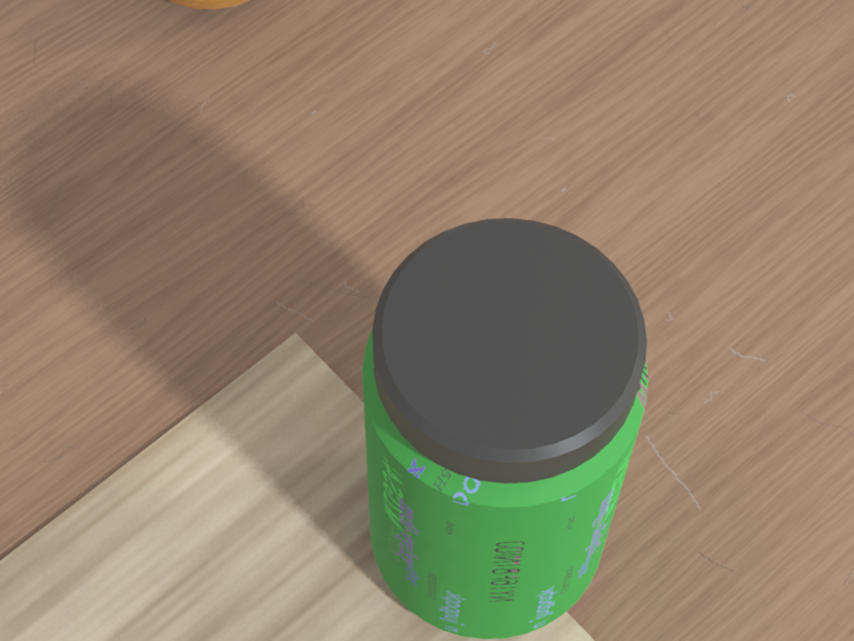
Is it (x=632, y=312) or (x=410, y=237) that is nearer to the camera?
(x=632, y=312)

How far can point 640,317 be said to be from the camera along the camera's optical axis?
1.169 ft

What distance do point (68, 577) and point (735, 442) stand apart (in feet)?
0.608

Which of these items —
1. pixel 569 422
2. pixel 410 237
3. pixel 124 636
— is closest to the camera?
pixel 569 422

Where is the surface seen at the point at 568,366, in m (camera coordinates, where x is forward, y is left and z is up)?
(0.350, -0.029, -0.009)

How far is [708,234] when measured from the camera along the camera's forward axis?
0.504 meters

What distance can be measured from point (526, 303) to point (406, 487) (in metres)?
0.049

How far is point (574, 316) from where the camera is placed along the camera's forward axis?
0.355 metres

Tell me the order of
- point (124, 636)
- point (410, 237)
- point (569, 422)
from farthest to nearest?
1. point (410, 237)
2. point (124, 636)
3. point (569, 422)

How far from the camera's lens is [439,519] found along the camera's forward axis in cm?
37.2

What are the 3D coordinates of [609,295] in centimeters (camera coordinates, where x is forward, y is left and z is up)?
(35.8, -3.8, 0.5)

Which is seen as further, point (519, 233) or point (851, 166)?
point (851, 166)

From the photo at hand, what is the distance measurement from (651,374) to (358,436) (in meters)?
0.085

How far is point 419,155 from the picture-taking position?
516 millimetres

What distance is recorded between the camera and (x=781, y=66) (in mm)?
533

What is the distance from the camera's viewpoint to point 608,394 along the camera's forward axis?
1.138 feet

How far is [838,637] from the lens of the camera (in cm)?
44.7

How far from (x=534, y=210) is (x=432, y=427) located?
6.91 inches

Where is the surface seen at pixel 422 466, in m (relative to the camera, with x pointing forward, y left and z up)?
(0.358, 0.001, -0.031)

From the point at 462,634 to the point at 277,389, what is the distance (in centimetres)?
8.9

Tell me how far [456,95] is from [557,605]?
0.173m

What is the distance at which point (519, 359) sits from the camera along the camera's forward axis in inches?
13.79
